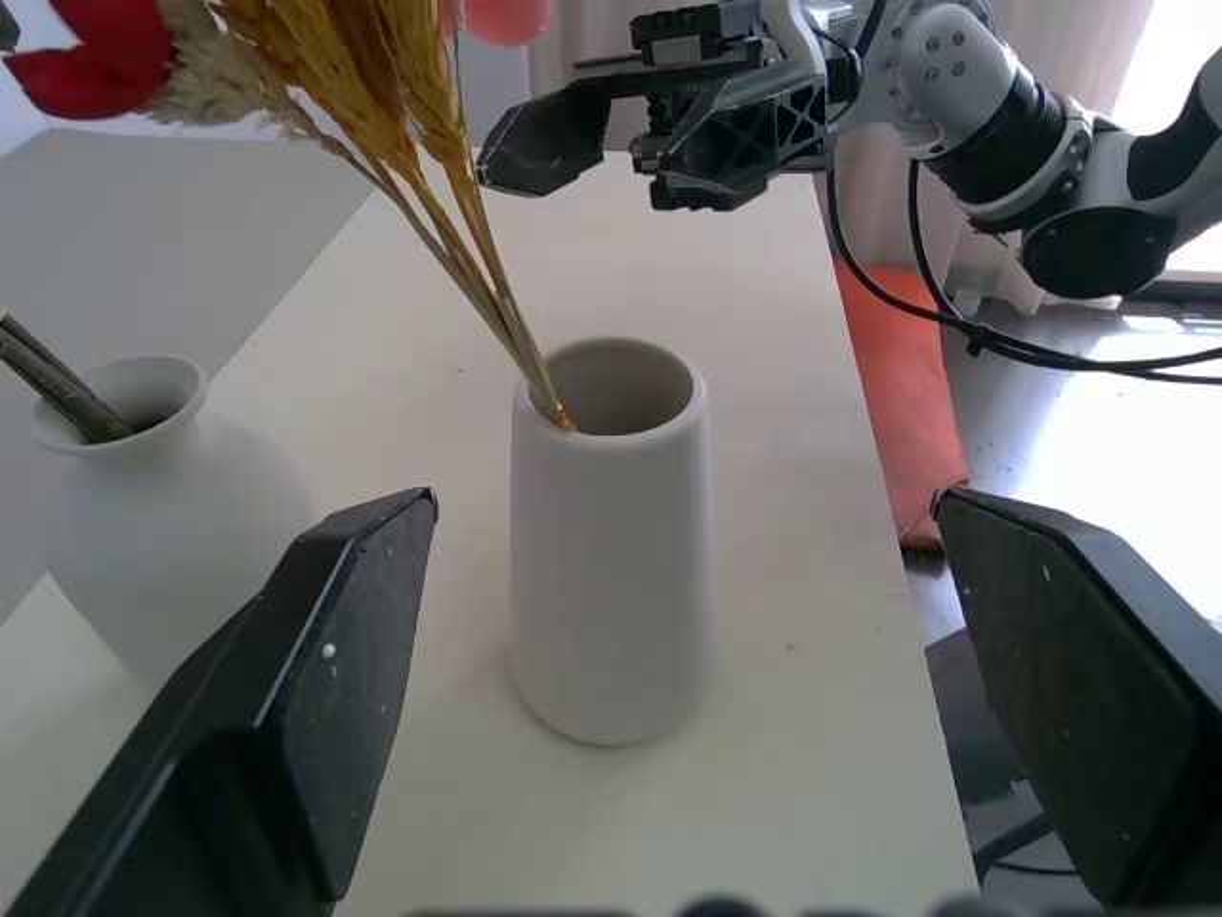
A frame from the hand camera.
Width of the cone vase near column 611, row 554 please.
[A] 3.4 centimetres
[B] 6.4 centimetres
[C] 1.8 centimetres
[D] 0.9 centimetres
B
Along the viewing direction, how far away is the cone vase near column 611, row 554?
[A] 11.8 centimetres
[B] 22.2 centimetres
B
